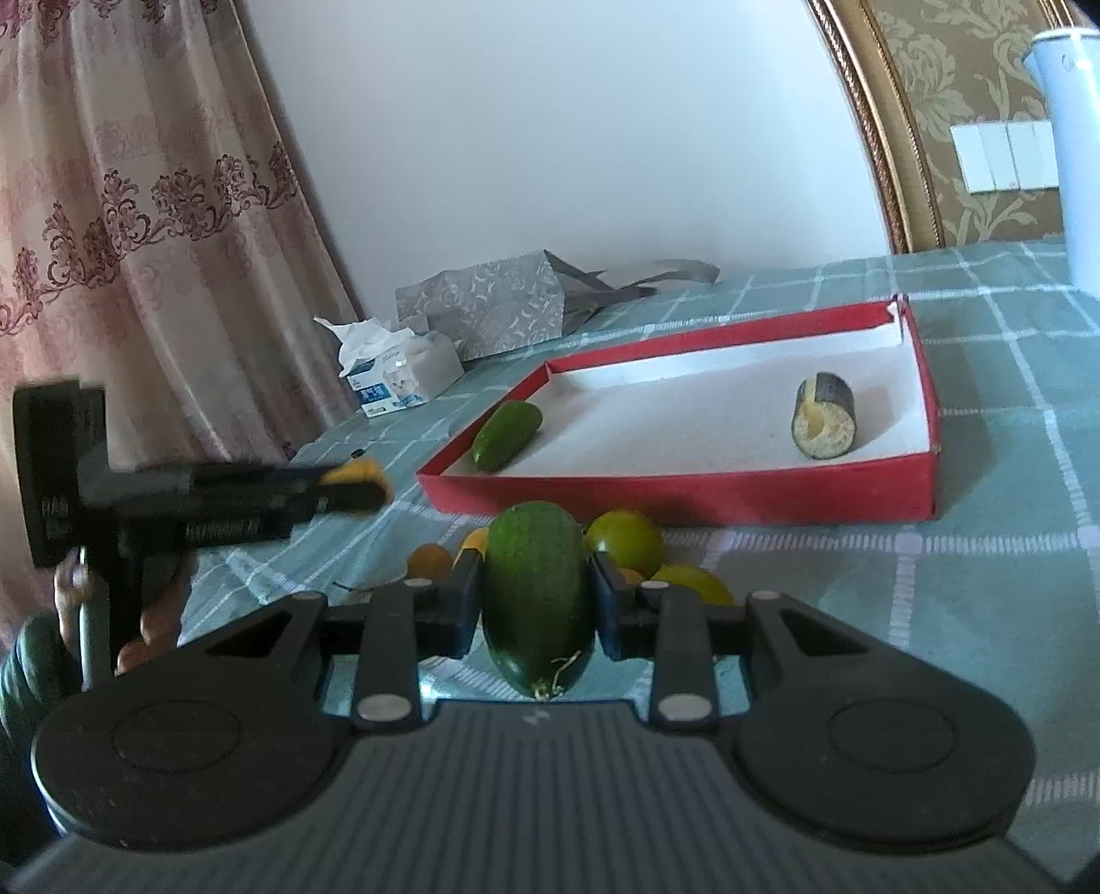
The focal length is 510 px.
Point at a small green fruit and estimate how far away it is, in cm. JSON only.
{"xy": [506, 426], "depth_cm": 39.0}
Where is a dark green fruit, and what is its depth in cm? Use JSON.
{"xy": [537, 597], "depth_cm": 11.1}
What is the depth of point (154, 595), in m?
0.207
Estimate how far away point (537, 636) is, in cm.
10.6
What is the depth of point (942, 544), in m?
0.157
